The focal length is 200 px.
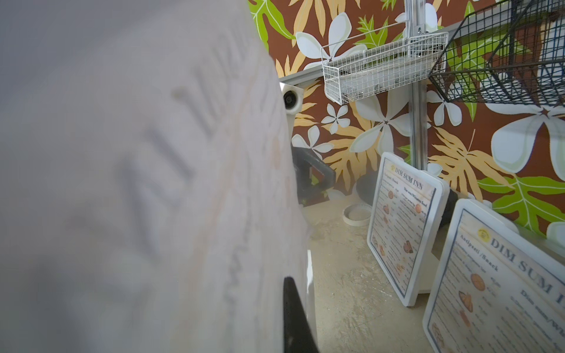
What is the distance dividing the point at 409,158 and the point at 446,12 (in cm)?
40.7

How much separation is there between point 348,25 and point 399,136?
38.2 centimetres

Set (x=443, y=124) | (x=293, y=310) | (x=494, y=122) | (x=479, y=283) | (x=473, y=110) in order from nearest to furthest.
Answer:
(x=293, y=310) → (x=479, y=283) → (x=494, y=122) → (x=473, y=110) → (x=443, y=124)

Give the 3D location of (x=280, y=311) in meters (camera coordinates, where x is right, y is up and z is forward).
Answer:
(0.000, -0.047, 0.074)

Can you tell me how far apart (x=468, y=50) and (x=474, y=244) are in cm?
46.5

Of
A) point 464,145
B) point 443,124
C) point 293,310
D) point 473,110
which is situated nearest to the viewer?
point 293,310

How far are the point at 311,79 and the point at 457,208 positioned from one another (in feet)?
1.724

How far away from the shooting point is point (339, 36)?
1.959 ft

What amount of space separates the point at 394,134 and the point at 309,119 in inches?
12.35

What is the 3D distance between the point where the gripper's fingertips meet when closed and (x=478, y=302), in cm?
25.4

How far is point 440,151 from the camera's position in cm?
63.1

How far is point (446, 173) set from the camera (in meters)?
0.628

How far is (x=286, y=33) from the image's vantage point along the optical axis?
589 mm

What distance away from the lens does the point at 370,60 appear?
592 mm

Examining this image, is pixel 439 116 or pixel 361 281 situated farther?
pixel 439 116

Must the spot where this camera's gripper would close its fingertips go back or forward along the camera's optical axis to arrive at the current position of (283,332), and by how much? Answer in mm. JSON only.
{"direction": "back", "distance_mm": 27}

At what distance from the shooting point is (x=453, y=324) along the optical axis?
25.0cm

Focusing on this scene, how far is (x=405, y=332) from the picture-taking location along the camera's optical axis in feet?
1.038

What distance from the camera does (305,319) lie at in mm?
69

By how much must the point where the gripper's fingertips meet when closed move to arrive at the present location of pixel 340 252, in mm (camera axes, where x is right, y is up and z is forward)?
(147, -128, 402)

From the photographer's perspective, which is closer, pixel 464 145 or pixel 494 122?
pixel 494 122

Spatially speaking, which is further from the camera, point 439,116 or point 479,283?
point 439,116

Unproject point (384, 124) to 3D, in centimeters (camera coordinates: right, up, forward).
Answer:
(36.1, 16.9, 69.5)

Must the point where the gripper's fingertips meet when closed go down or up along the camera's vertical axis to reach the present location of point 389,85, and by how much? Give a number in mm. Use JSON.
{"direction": "up", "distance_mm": 263}

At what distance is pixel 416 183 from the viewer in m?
0.315

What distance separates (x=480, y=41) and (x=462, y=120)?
0.584 feet

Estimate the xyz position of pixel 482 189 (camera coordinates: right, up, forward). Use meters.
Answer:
(0.527, -0.032, 0.517)
